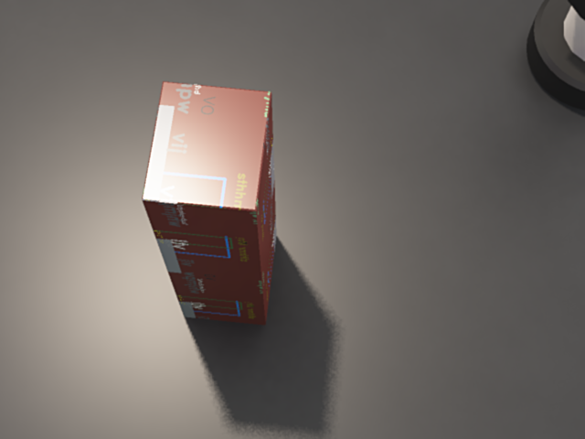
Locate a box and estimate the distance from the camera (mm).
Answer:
[214,198], 520 mm

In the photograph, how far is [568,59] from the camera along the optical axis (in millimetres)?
769

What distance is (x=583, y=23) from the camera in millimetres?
738

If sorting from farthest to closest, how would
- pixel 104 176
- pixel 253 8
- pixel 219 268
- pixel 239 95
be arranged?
pixel 253 8 → pixel 104 176 → pixel 219 268 → pixel 239 95

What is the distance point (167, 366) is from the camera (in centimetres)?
71.5

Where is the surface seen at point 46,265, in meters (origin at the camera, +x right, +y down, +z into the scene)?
(-0.184, 0.035, 0.743)

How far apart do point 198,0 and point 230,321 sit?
279 mm

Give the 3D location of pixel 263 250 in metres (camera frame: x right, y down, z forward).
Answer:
(-0.018, 0.019, 0.614)

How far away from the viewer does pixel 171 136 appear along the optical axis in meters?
0.534

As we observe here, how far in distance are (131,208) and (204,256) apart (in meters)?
0.182

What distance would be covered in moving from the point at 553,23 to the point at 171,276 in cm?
36.9

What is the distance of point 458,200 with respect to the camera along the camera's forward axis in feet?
2.504

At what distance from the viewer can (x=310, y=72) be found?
80.4 centimetres

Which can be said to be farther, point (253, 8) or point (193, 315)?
point (253, 8)

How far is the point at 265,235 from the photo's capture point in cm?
61.8

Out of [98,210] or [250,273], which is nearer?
[250,273]

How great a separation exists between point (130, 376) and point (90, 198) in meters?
0.143

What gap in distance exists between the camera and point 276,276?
74.0 cm
